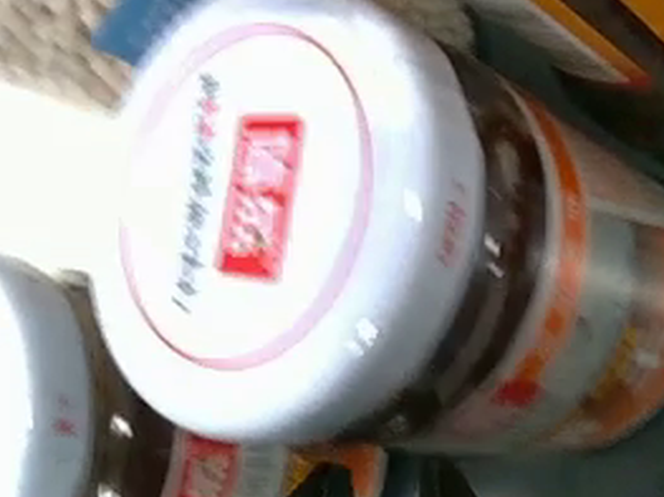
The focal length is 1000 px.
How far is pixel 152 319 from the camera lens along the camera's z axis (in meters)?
0.138

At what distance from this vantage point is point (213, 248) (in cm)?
13.2

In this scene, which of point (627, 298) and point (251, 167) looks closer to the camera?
point (251, 167)

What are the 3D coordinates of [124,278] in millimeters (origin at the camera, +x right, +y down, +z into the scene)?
(-29, 5, 143)

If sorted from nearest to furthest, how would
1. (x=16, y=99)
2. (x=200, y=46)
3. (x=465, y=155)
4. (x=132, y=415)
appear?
(x=465, y=155), (x=200, y=46), (x=132, y=415), (x=16, y=99)

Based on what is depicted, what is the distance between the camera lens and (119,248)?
145 mm

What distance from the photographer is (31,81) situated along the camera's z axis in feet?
0.562

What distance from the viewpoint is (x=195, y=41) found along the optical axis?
14.1 centimetres

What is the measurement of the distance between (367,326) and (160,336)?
0.115 ft

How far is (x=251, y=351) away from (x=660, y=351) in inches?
3.17

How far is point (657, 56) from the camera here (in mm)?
143

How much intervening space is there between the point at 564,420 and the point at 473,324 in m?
0.042

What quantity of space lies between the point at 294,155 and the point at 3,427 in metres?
0.066

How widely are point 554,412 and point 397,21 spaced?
2.60 inches

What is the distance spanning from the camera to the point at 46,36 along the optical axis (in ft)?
0.526

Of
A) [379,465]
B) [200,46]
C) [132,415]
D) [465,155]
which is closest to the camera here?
[465,155]

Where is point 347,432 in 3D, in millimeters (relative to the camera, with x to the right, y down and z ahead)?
(2, 24, 126)

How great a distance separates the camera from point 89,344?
0.537ft

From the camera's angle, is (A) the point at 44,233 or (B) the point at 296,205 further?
(A) the point at 44,233

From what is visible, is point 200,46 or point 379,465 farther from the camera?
point 379,465

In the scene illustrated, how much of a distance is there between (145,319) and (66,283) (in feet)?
0.141

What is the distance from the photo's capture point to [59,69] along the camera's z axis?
0.551 feet

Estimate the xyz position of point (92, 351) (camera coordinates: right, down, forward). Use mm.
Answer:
(-38, 17, 163)
